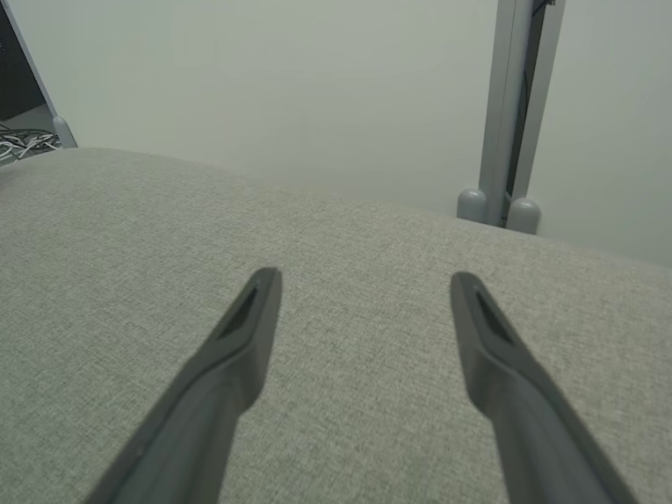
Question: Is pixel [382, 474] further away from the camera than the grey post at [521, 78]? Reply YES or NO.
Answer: NO.

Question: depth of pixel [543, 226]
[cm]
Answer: 55.0 centimeters.

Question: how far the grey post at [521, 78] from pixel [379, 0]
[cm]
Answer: 19.1 centimeters.

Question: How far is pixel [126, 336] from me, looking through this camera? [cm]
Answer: 23.0 centimeters.

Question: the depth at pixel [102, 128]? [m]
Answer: 0.977 meters.

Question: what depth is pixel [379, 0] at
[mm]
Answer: 507 millimeters.

